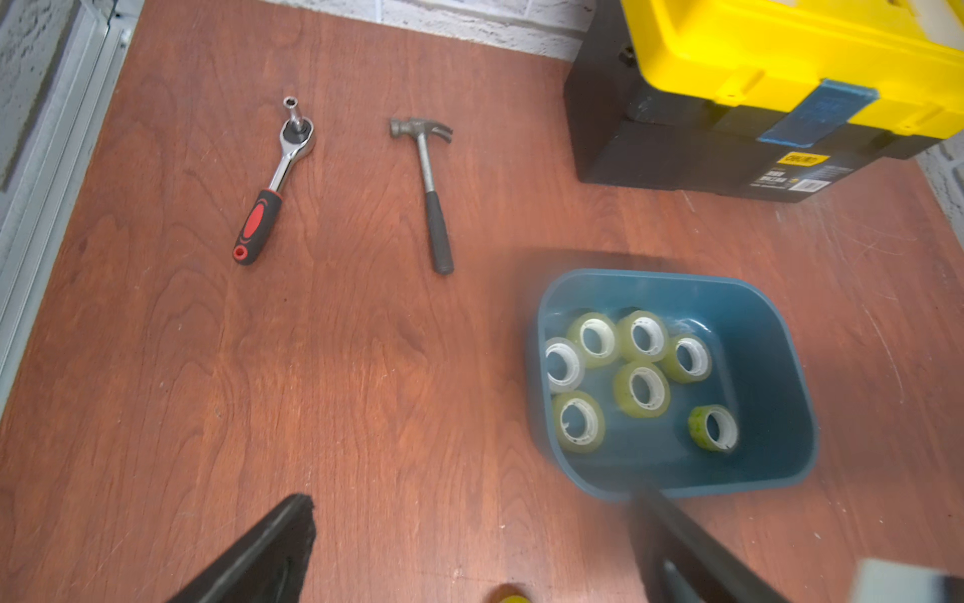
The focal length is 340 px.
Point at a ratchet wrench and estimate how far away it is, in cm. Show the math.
Pixel: (296, 136)
Opposite edges: (251, 263), (301, 114)
Size in the image = √((301 - 251)² + (263 - 114)²) = 157 px
True size ≈ 14.3 cm
Distance = focal length · true size / size in the image = 340 · 14.3 / 157 = 31.0 cm
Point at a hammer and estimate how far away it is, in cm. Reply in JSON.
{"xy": [416, 126], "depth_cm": 35.9}
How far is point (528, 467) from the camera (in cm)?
29.3
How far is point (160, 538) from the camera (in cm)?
23.1
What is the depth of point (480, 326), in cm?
32.1
